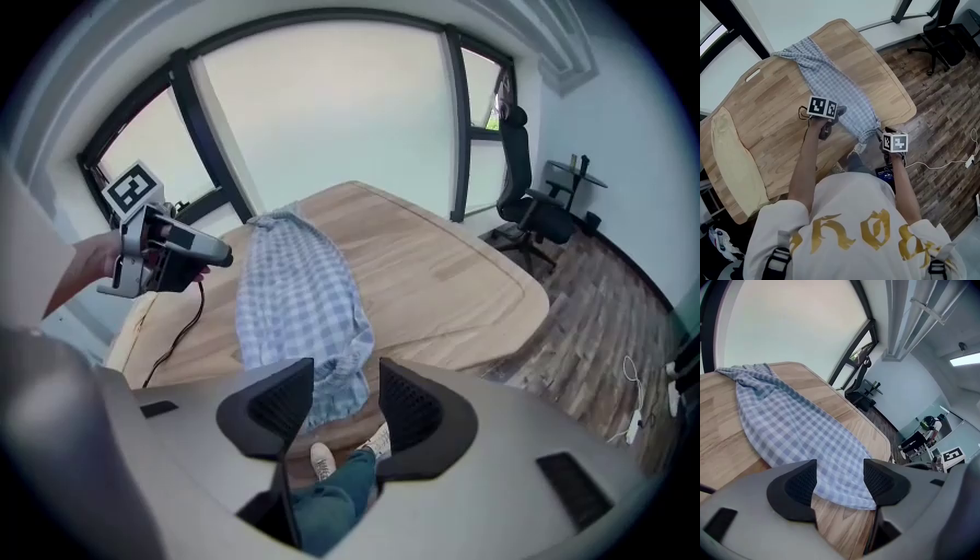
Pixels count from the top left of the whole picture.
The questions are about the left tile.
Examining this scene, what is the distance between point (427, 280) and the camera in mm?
215

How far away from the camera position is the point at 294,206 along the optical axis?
58.9 cm

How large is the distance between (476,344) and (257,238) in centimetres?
53.2

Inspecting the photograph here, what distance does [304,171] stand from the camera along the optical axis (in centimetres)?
89.7

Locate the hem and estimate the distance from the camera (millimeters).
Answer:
(329, 384), 133 millimeters

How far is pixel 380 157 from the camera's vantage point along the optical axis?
0.967 metres

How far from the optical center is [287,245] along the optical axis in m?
0.357

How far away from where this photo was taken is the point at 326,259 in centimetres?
26.9

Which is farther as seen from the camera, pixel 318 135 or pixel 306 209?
pixel 318 135

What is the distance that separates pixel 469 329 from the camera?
6.03 inches

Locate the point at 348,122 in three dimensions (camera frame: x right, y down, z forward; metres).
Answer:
(0.014, -0.927, 0.784)

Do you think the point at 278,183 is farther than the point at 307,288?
Yes

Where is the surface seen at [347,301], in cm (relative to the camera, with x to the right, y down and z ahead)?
(0.2, 3.0, 20.4)

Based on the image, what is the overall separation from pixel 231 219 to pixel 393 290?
1083 mm

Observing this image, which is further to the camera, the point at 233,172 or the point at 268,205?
the point at 268,205

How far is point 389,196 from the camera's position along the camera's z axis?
0.459 m

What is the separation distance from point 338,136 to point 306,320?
1.093m

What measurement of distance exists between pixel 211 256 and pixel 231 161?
0.953 metres
